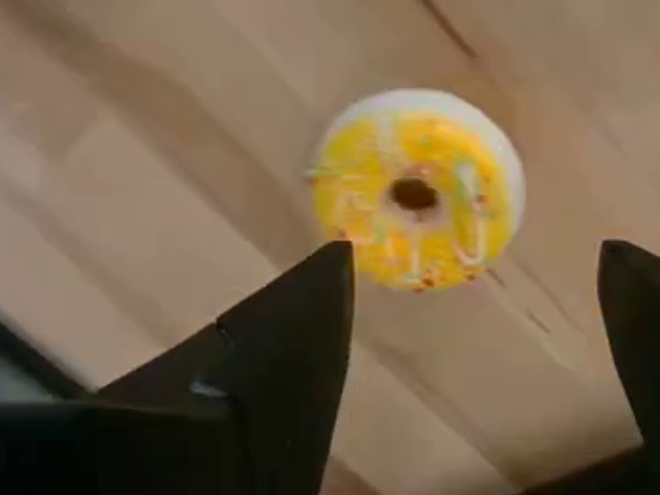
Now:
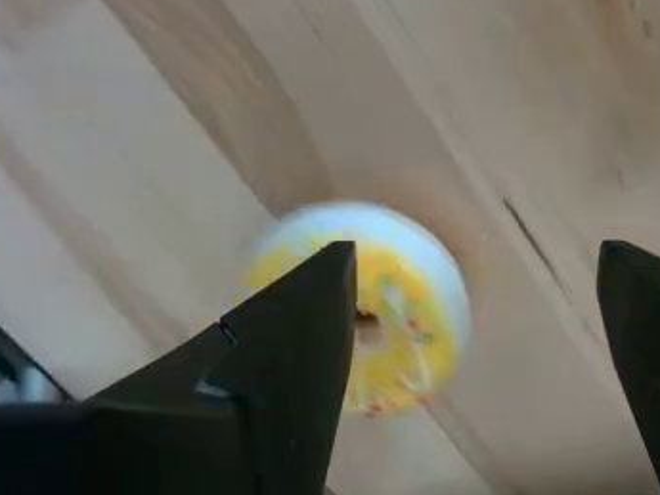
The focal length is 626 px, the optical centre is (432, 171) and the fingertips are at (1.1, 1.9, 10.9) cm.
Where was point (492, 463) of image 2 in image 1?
[491, 442]
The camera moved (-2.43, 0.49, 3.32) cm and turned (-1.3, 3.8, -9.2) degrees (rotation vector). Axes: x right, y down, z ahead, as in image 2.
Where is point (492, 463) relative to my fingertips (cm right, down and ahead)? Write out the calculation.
Match in image 1: (491, 442)
Lens distortion: small
Without the rotation = (491, 442) rotated by (1.3, -3.8, 9.2) degrees = (407, 427)
Parallax in x = 407 - 492 = -85 px
Pixels from centre = 407 - 432 = -25 px
Depth = (focal length · move right - pixels from centre · move ahead) / parallax = (626 · (-2.43) - (-25) · 3.32) / (-85) = (-1521.18 - (-83)) / (-85) = -1438.18 / (-85) = 16.9 cm
Right of the camera = (x - centre x) · depth / focal length = (492 - 432) · 16.9 / 626 = 1.6 cm
Down from the camera = (y - centre y) · depth / focal length = (463 - 171) · 16.9 / 626 = 7.9 cm
Offset = (right, down, depth) - fingertips = (1.6, 7.9, 16.9) - (1.1, 1.9, 10.9) = (0.5, 6.0, 6.0) cm
Between the fingers? no
